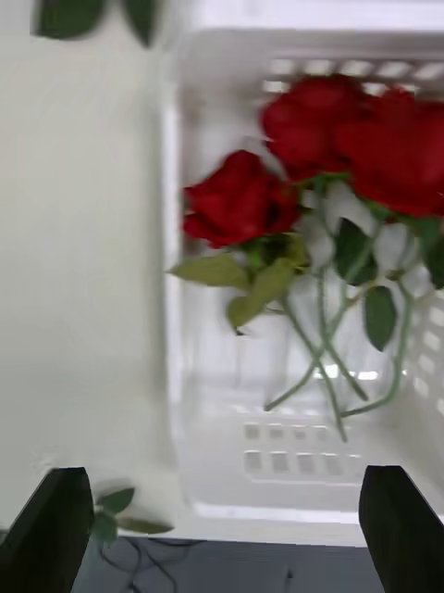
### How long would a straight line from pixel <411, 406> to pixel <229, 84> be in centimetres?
36.0

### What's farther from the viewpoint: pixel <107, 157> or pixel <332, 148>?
pixel <107, 157>

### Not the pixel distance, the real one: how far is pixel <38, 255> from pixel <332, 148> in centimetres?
29.3

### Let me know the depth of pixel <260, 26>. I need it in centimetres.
20.3

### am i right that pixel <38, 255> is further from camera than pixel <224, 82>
Yes.

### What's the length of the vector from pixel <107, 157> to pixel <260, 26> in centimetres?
18.4

